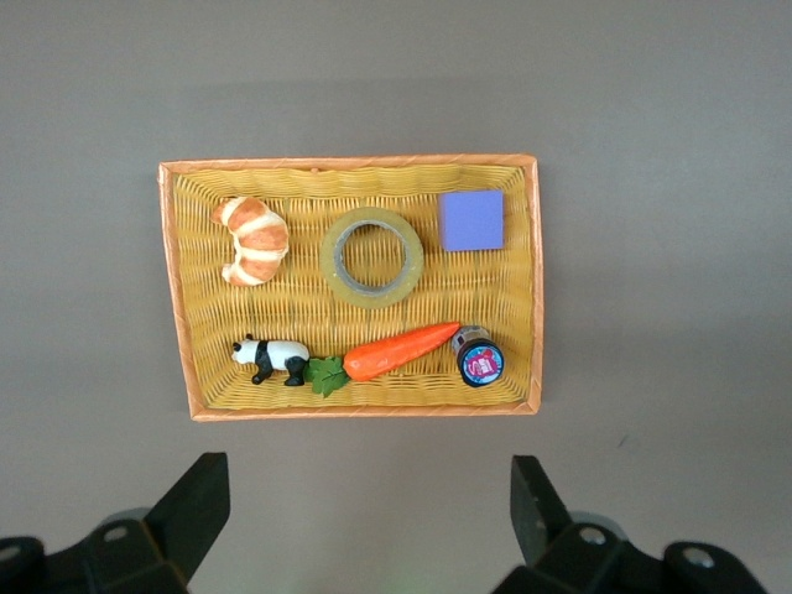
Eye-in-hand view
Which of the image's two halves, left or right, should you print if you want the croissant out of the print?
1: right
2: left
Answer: 1
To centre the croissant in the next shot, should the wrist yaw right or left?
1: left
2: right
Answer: 1
